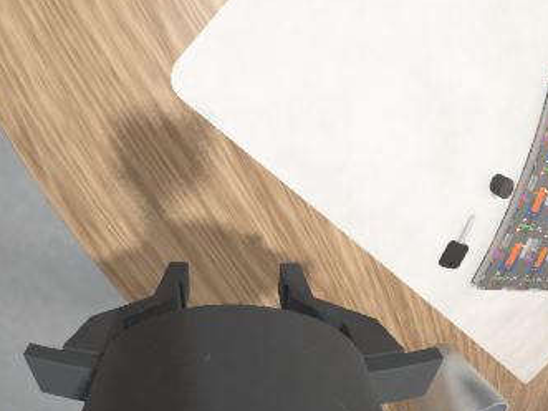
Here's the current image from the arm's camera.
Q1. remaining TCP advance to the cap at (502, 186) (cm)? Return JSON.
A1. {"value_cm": 7.1}

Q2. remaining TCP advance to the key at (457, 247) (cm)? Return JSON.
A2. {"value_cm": 8.1}

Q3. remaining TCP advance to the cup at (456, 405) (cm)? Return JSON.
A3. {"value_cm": 1.4}

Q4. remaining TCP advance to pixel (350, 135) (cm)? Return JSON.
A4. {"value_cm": 7.6}

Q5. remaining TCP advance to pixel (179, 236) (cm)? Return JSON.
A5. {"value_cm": 7.3}

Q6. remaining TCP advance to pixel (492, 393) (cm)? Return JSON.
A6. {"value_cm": 1.0}

